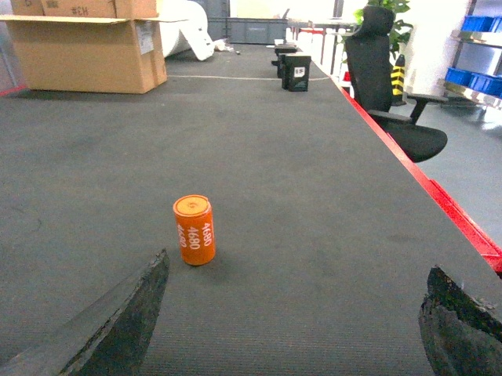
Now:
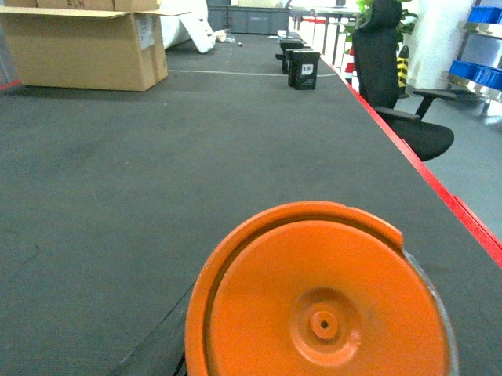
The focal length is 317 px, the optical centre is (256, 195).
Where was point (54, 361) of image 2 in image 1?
[54, 309]
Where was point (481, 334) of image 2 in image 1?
hidden
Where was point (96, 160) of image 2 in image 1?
[96, 151]
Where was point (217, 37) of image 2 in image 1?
[216, 47]
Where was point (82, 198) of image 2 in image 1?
[83, 182]
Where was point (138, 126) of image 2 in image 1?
[137, 123]
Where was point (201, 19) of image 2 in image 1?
[200, 29]
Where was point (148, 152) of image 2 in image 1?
[145, 144]
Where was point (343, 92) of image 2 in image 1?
[334, 94]
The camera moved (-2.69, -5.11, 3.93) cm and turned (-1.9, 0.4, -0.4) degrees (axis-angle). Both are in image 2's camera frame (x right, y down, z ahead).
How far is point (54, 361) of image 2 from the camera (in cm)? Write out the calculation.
Same point in image 1: (54, 309)
Lens distortion: small
Corrected for the turn = (54, 309) rotated by (1.9, -0.4, 0.4) degrees = (52, 296)
Shift in y = 296 − 361 = -65 px
Pixels from centre = 296 − 195 = 101 px
Depth = (focal length × move down − pixels from centre × move ahead) / shift = (317 × (-5.11) − 101 × 3.93) / (-65) = (-1619.87 − 396.93) / (-65) = -2016.8 / (-65) = 31.0 cm
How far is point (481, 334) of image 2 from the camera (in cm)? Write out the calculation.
Same point in image 1: hidden, so can't triangulate
Estimated depth ≈ 34.9 cm
